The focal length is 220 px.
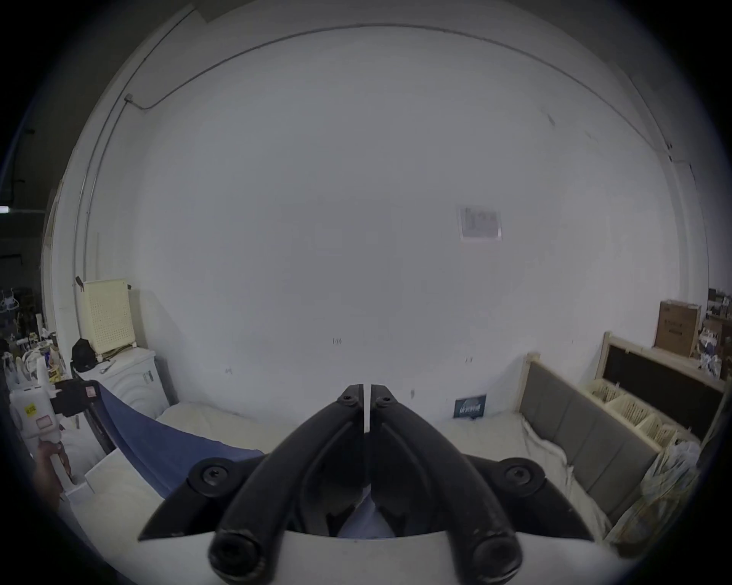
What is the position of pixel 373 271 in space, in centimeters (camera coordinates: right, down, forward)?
(2.9, -8.7, 88.7)

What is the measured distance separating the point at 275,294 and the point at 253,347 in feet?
0.987

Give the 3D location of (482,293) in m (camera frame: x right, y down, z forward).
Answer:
(0.510, 0.003, 0.865)

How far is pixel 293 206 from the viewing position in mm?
883

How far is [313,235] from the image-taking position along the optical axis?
0.889m

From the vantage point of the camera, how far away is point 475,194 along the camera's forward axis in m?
0.824

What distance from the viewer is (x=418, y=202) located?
84.6 cm

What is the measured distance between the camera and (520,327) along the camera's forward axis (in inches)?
33.97

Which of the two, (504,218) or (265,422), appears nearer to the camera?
(504,218)

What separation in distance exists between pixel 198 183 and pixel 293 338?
1062mm

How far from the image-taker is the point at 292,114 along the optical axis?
2.761ft

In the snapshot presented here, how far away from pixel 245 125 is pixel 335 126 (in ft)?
1.839

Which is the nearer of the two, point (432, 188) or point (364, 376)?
point (432, 188)

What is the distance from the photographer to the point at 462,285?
869 millimetres

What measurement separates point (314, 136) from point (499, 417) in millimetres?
1649

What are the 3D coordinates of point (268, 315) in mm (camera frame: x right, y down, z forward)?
(-452, 105, 935)

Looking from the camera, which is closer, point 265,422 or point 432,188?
point 432,188

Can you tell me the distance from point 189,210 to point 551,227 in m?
1.975

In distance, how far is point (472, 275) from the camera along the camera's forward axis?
862 millimetres

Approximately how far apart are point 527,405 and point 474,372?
0.331 m

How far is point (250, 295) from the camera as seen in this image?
933mm
